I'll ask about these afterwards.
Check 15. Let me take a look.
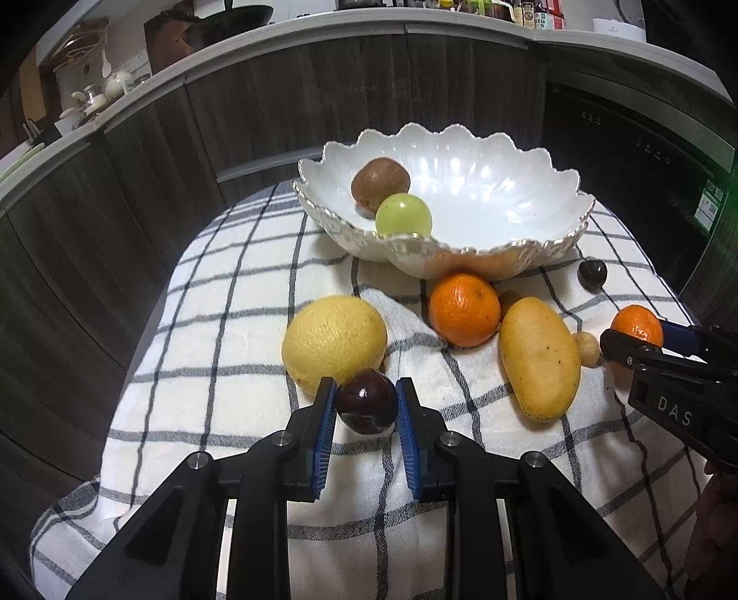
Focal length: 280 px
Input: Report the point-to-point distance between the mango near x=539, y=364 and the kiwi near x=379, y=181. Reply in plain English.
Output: Estimated: 21.4 centimetres.
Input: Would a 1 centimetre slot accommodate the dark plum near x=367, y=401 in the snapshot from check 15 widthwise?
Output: no
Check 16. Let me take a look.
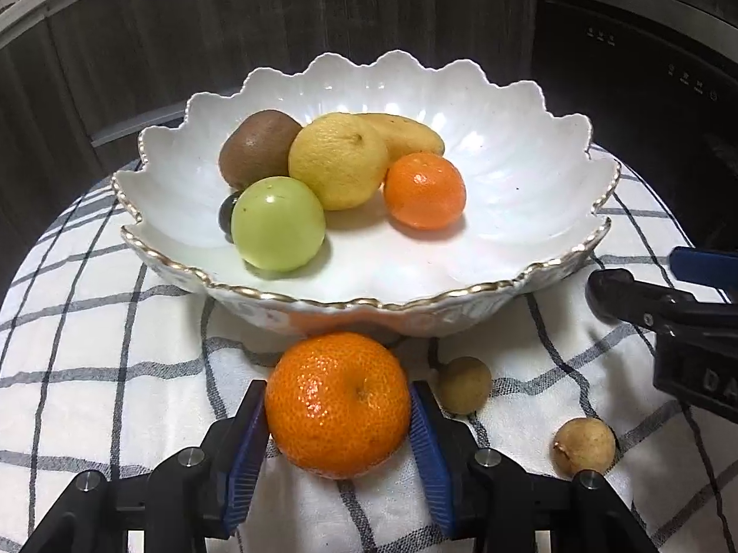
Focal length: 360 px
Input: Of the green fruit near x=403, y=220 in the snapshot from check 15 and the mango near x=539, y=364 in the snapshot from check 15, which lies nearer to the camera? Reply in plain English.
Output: Going with the mango.
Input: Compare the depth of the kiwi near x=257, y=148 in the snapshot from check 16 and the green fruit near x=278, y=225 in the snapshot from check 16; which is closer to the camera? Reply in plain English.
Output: The green fruit is closest.
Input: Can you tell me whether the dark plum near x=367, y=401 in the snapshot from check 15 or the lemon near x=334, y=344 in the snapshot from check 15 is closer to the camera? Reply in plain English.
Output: The dark plum is closer.
